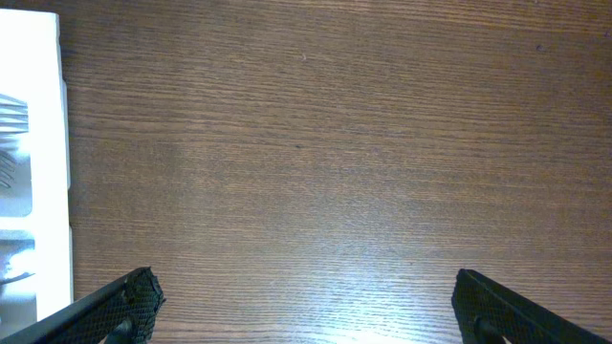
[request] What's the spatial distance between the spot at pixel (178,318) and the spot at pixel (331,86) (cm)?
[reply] 21.5
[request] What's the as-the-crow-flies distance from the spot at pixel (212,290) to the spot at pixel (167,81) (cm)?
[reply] 16.1
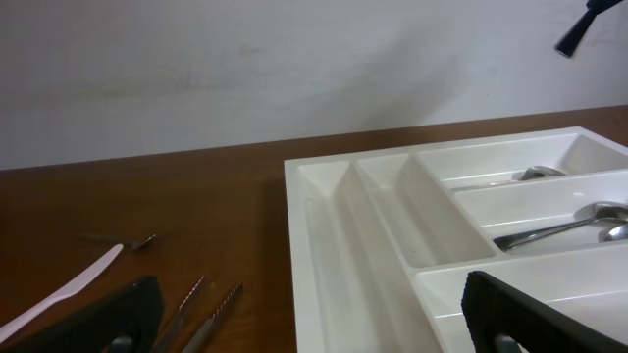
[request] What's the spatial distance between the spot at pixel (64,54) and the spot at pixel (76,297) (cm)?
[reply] 41.5
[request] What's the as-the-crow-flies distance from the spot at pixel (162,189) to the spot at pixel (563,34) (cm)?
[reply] 76.2
